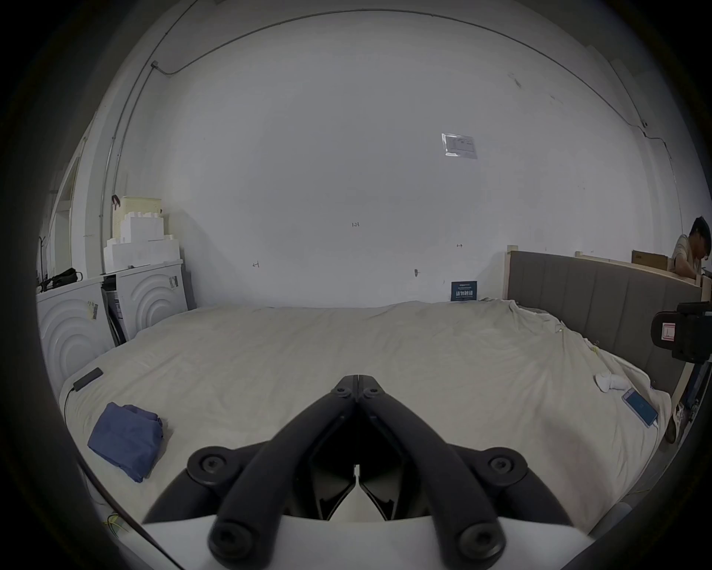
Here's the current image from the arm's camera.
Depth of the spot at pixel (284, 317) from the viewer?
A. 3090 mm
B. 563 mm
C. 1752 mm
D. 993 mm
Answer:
D
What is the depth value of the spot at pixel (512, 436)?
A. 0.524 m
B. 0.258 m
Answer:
B
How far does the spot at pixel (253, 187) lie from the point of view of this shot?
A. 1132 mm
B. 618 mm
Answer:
A
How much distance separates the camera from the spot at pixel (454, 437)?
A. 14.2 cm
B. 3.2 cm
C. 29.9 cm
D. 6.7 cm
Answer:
C
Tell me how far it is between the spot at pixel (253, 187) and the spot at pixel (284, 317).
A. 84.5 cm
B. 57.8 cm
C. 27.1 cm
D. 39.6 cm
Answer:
A
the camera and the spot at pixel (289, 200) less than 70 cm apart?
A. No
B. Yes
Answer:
A
